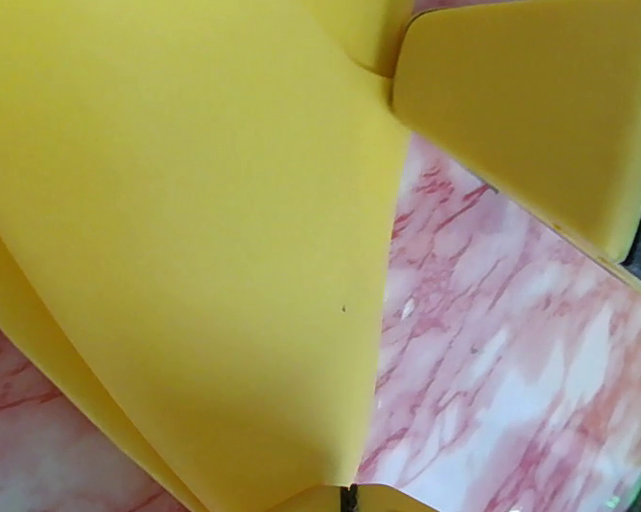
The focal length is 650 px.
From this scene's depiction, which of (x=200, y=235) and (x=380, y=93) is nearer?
(x=200, y=235)

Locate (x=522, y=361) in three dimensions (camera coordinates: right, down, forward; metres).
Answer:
(0.053, 0.029, 0.164)

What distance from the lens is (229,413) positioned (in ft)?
0.261

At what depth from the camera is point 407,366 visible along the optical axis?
12.1 cm

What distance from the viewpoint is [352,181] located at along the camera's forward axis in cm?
8.8

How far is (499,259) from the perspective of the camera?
0.140 metres

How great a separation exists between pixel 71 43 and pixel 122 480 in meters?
0.055

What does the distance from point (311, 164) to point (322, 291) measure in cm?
1.7

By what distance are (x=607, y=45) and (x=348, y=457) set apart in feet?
0.236

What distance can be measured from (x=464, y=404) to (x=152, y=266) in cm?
9.6

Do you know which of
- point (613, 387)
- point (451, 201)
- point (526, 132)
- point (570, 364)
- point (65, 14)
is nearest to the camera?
point (65, 14)

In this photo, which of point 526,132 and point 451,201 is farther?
point 451,201

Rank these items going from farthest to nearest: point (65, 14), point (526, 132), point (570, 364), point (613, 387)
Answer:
point (613, 387), point (570, 364), point (526, 132), point (65, 14)

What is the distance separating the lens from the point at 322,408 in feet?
0.300

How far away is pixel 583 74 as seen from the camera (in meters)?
0.072

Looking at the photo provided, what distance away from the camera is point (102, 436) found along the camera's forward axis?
75 mm

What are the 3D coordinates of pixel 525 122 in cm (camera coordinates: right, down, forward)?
(2.6, -1.7, 7.8)

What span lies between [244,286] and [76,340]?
0.021m

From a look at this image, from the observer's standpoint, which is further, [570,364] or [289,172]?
[570,364]

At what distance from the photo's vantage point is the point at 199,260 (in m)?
0.072

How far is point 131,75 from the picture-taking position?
0.061 meters

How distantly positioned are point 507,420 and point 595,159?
0.364 ft

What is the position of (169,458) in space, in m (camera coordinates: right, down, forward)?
(-0.019, 0.026, 0.078)
